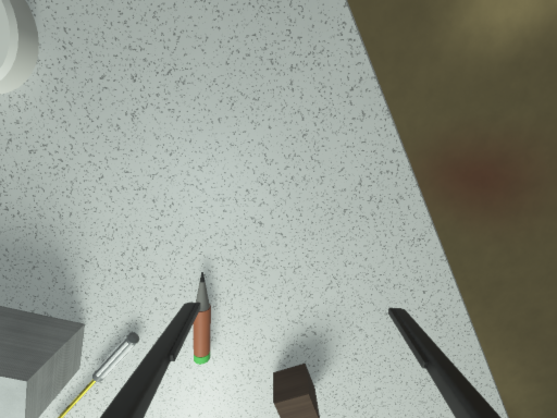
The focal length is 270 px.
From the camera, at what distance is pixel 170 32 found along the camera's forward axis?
0.204 m

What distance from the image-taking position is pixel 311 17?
20.3 cm

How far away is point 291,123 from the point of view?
222 millimetres

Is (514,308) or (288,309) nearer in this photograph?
(288,309)

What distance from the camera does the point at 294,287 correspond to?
0.261m

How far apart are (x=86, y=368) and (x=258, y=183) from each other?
0.871 ft

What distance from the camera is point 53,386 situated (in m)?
0.243

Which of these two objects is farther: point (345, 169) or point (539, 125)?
point (539, 125)

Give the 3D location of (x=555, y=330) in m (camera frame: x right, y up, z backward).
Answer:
(1.081, -0.474, -1.059)

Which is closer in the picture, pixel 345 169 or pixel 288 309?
pixel 345 169

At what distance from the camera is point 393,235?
0.816 feet

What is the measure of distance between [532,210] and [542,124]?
28.5cm

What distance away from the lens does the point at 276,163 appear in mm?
230

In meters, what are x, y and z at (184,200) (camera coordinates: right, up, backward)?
(-0.082, 0.007, -0.237)

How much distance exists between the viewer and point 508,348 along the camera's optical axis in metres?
1.079

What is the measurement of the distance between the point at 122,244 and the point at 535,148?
1.183 metres

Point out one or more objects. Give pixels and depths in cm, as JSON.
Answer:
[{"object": "screwdriver", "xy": [107, 366], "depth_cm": 26.6}, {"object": "cube", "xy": [295, 393], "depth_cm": 25.4}, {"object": "marker", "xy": [202, 326], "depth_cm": 25.2}]

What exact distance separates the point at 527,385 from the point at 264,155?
62.40 inches
